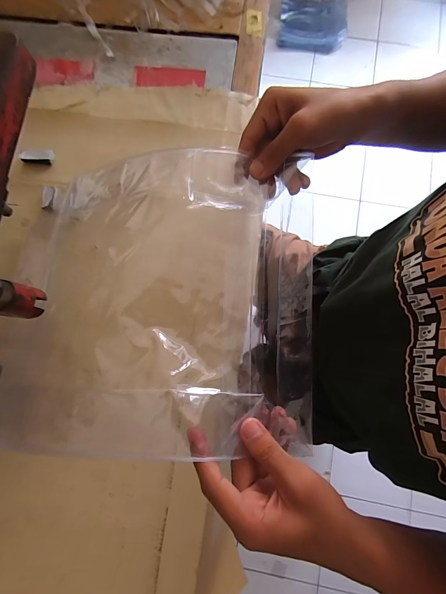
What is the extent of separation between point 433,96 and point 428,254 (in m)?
0.20

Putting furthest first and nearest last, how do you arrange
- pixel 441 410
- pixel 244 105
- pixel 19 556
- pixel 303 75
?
pixel 303 75
pixel 244 105
pixel 19 556
pixel 441 410

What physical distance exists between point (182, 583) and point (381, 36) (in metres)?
2.59

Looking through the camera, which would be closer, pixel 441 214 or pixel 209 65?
pixel 441 214

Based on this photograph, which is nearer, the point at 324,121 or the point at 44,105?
the point at 324,121

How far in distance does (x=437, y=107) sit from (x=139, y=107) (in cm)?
34.0

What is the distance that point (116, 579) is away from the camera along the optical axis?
0.26 meters

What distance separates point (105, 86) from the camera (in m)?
0.38

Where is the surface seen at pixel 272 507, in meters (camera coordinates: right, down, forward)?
(0.036, 0.152, 0.206)

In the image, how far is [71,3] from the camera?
0.42m

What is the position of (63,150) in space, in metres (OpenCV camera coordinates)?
(-0.195, -0.179, 0.360)

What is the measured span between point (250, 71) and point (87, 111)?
0.22 metres

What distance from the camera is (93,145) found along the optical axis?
366 millimetres

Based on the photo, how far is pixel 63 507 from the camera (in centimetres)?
27.6

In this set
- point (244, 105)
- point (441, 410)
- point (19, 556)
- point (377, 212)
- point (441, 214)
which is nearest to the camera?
point (441, 410)

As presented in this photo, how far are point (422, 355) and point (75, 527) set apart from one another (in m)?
0.35

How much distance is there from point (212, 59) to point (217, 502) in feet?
1.64

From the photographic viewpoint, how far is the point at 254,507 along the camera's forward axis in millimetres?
206

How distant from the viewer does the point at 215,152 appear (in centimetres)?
29.0

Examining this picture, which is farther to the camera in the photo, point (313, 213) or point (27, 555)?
point (313, 213)

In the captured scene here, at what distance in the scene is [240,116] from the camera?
0.37 meters

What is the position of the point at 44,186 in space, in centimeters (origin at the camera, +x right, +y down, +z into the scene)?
(-21.1, -13.1, 34.8)

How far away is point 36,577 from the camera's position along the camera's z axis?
10.35 inches
